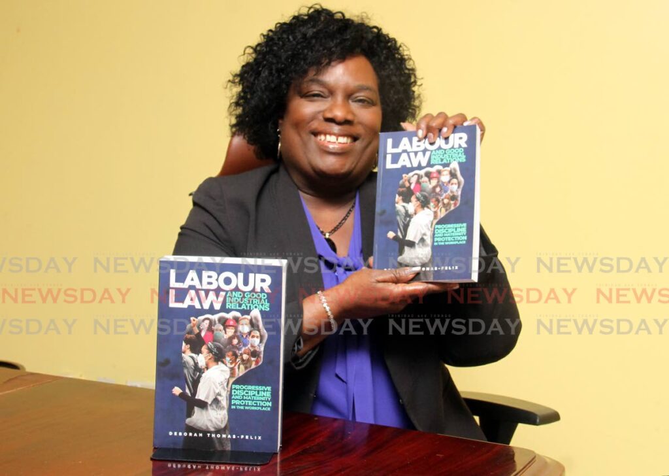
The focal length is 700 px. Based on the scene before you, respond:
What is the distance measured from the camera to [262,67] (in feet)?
4.97

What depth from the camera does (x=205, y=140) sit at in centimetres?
238

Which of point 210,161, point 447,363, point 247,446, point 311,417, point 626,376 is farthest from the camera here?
point 210,161

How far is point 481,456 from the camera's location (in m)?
0.89

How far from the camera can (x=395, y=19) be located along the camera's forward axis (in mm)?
2039

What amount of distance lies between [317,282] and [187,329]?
18.0 inches

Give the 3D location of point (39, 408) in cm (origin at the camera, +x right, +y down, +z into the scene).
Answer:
(-46, 27, 110)

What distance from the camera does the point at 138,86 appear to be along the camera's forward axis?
2.48m

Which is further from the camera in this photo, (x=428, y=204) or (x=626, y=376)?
(x=626, y=376)

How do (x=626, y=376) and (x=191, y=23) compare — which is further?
(x=191, y=23)

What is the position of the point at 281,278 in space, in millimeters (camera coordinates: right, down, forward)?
(-66, 51, 872)

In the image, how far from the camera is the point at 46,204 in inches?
104

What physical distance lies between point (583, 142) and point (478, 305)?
75 centimetres

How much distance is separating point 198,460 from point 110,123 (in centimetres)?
191

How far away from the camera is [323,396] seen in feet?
4.18

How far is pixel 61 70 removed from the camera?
8.54 ft

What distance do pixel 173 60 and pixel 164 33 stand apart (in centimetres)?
10

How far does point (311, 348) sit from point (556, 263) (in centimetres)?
92

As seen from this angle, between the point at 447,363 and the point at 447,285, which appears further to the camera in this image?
the point at 447,363

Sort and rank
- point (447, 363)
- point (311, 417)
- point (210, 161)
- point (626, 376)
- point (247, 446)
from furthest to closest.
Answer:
point (210, 161) > point (626, 376) > point (447, 363) > point (311, 417) > point (247, 446)

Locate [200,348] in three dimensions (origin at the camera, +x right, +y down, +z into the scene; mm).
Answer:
(-167, 138, 877)

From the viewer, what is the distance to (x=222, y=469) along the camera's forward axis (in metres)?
0.84

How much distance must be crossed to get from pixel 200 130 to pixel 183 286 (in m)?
1.60
